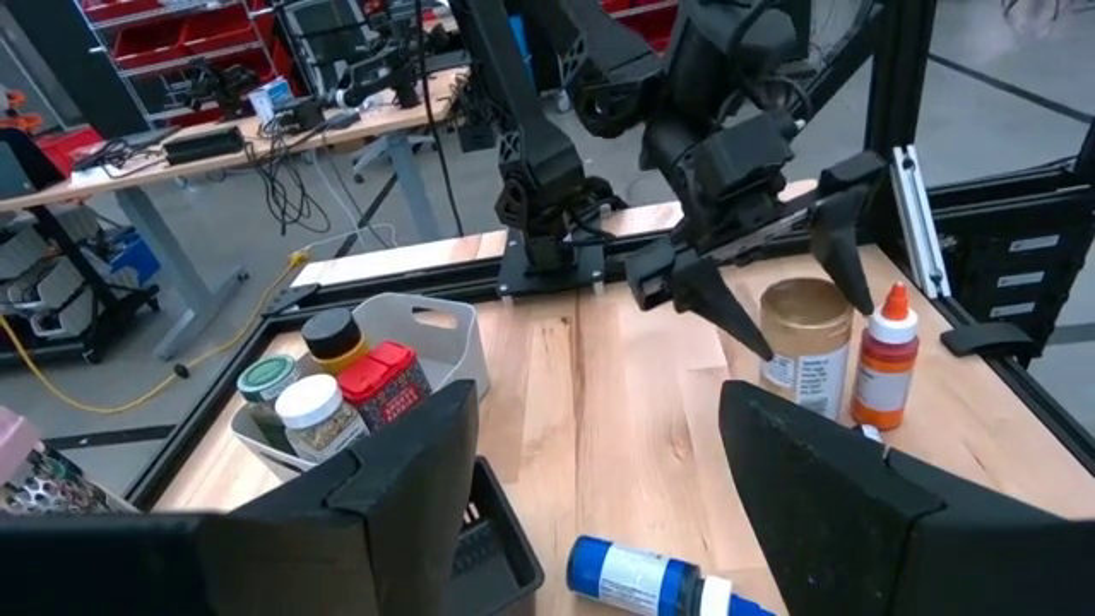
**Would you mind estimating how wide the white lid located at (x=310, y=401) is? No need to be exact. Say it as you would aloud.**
Forty-three millimetres.

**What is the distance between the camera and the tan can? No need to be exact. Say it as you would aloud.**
Three hundred seventy-seven millimetres.

